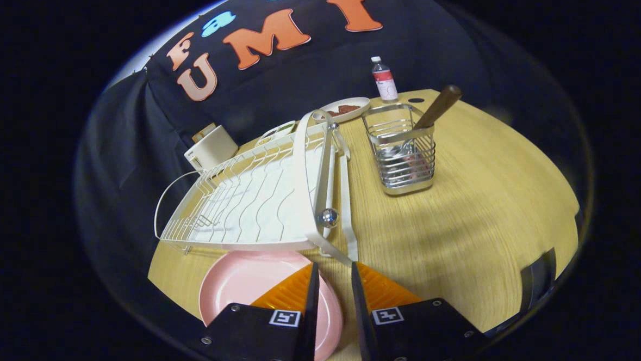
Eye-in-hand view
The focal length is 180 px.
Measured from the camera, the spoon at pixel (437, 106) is 10.6 cm away.
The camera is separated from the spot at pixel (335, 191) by 26.3 cm.
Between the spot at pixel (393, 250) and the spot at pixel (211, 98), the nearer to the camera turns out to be the spot at pixel (393, 250).
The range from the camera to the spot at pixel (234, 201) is 36.6 cm.
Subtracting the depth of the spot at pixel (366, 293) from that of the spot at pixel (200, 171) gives 49.1 cm.
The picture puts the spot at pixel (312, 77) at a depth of 61.8 cm.
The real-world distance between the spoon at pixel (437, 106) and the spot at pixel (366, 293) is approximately 16.2 cm.
